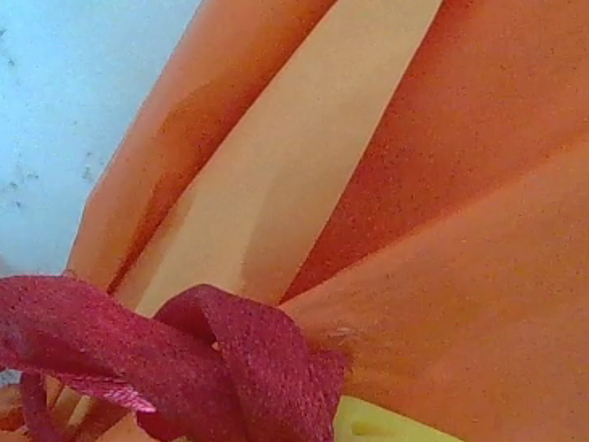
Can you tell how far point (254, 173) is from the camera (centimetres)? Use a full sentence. Point (254, 173) sits 11.4 cm from the camera.
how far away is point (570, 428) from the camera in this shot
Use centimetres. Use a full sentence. Relative to the camera, point (570, 428) sits at a depth of 11.8 cm.
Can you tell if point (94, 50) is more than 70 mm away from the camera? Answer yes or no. yes
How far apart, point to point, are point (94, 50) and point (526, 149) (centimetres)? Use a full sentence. The distance separating point (94, 50) and point (526, 149) is roughly 11.5 cm.
